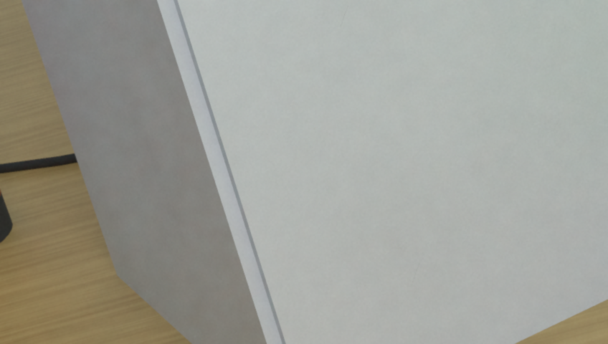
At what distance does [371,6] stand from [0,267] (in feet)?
0.884

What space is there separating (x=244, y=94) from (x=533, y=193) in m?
0.093

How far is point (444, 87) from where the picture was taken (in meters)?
0.465

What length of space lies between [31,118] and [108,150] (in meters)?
0.310

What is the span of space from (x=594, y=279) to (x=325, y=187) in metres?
0.093

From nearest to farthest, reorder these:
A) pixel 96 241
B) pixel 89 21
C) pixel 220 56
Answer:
pixel 220 56, pixel 89 21, pixel 96 241

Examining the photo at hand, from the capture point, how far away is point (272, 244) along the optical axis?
0.455 meters

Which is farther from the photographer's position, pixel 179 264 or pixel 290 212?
pixel 179 264

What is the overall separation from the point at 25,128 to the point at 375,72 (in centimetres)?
41.6

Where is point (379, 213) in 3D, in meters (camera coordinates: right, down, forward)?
(0.021, 0.011, 0.466)

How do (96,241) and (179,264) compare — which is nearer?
(179,264)

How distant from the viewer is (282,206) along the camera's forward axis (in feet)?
1.488

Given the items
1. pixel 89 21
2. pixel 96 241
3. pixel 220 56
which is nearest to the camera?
pixel 220 56

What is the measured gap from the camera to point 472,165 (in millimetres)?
474

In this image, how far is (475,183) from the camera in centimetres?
47.5

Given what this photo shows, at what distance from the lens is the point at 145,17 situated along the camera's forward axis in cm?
44.9

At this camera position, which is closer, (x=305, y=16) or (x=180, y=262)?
(x=305, y=16)

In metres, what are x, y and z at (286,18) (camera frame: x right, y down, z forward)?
(-0.005, -0.040, 0.443)

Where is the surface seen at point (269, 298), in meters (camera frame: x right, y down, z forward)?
(-0.009, 0.034, 0.461)

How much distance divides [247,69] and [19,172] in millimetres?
357

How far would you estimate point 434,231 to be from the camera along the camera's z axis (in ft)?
1.554

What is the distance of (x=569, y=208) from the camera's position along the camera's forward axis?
0.490 m

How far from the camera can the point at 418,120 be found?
464 millimetres
